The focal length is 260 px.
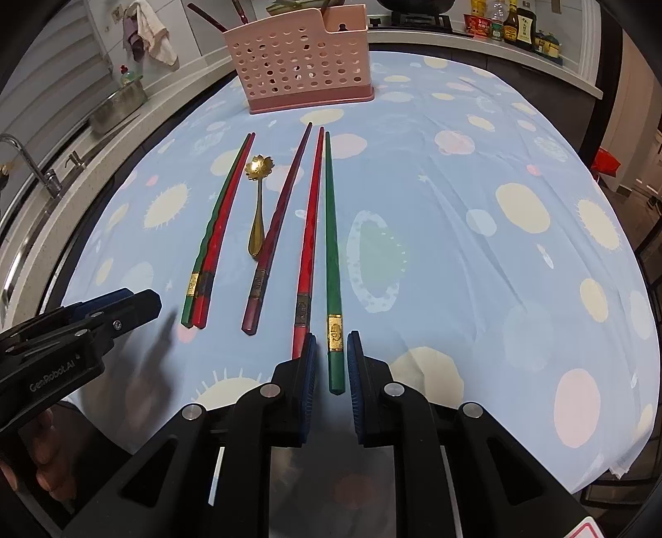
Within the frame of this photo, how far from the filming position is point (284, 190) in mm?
197

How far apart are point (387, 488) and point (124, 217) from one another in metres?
0.370

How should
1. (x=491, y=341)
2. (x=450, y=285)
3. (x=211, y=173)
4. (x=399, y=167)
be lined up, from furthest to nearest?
(x=211, y=173) > (x=399, y=167) > (x=450, y=285) > (x=491, y=341)

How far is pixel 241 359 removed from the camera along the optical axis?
132mm

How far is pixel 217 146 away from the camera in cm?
27.2

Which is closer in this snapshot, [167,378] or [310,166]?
[167,378]

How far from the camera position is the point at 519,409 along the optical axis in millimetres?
93

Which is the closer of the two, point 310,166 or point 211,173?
point 310,166

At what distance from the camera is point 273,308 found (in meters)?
0.145

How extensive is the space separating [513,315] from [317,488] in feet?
0.454

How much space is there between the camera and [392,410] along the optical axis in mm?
67

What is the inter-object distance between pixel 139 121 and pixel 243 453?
1.898 feet

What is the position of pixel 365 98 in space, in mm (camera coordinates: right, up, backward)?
(44, 240, -280)

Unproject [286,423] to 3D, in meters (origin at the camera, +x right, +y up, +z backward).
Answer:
(-0.013, -0.040, -0.063)

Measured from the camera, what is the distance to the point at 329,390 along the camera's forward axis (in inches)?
4.62

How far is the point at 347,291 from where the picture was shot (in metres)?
0.144

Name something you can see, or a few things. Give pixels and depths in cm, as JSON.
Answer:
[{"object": "gold flower spoon", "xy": [259, 199], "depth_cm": 19.8}, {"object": "pink perforated utensil holder", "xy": [302, 62], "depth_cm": 23.8}]

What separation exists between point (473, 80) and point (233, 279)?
0.526 metres
